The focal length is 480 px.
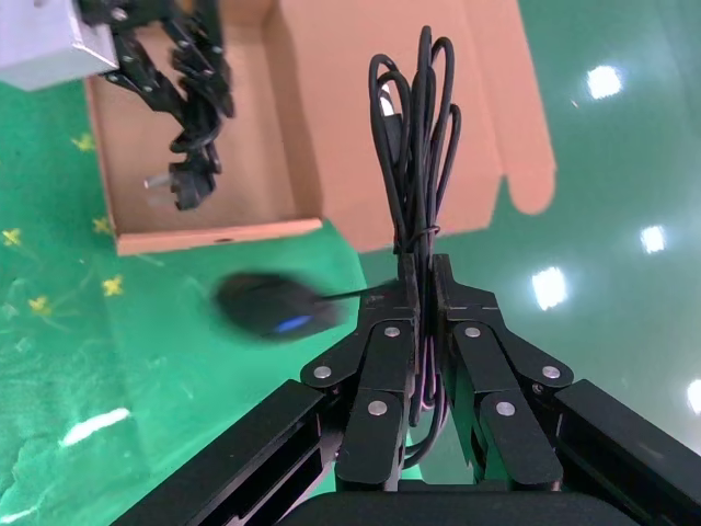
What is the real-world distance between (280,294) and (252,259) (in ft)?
0.152

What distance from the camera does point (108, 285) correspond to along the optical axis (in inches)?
17.17

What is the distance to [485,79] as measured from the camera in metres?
0.505

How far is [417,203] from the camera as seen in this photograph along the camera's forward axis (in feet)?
0.488

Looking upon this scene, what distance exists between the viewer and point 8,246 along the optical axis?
16.08 inches

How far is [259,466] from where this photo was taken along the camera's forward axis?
0.083m

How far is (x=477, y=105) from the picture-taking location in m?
0.499

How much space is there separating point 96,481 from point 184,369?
4.21 inches

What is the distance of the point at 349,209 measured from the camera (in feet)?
1.603

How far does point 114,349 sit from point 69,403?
5.2 centimetres

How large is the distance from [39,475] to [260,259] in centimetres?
25.1

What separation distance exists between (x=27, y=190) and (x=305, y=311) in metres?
0.264

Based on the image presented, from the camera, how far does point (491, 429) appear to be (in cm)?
8.2

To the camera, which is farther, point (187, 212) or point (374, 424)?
point (187, 212)

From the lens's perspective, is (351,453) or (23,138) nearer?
(351,453)

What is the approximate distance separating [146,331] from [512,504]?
0.428m

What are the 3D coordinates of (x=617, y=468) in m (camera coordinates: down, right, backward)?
(0.037, 0.048, -0.081)

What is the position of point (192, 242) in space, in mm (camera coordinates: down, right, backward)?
(-19, -144, -456)

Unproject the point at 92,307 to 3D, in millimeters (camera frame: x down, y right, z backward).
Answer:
(38, -218, -427)

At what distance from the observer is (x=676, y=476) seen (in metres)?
0.070

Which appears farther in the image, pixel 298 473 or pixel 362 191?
pixel 362 191
